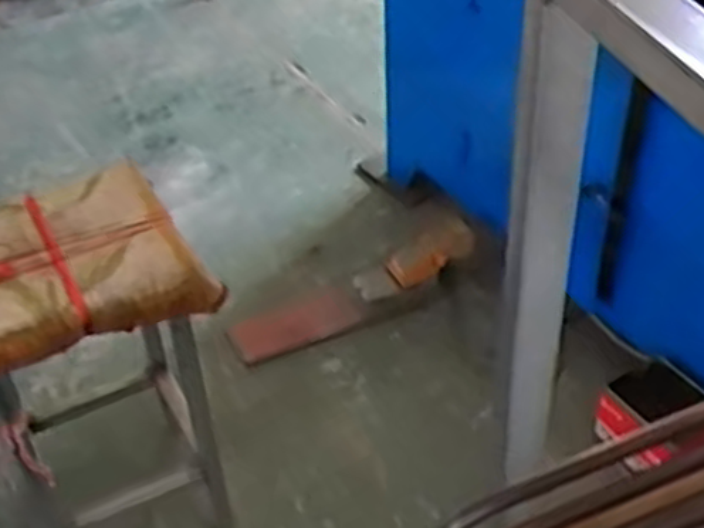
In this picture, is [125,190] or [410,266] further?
[410,266]

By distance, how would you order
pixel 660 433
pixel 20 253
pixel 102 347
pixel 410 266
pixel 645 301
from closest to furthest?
pixel 660 433, pixel 20 253, pixel 645 301, pixel 102 347, pixel 410 266

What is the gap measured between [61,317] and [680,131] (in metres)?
0.949

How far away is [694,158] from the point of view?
143.5cm

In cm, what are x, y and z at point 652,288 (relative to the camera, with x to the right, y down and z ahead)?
(53.7, 4.4, 166.5)

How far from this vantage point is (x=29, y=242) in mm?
1328

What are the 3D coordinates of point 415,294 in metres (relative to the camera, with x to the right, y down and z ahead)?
(0.139, 0.068, 2.045)

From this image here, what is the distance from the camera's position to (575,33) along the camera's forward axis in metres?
0.784

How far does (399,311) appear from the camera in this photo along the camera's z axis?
206.2 cm

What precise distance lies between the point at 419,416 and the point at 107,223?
88.3cm

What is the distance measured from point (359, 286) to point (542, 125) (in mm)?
1177

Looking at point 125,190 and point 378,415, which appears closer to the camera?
point 125,190

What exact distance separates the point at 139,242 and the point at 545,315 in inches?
24.18

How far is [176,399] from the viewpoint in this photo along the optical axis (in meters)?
1.653

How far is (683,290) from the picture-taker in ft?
5.360

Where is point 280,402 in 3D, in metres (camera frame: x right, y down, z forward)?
(-0.157, 0.303, 2.020)

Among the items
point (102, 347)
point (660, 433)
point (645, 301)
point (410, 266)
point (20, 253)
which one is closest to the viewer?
point (660, 433)

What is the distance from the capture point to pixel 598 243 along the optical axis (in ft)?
5.446

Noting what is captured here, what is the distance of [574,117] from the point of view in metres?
0.837

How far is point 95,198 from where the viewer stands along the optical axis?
1.397 metres

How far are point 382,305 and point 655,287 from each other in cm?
59.4

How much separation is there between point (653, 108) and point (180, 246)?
74.9 cm

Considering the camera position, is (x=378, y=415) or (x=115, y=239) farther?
(x=378, y=415)
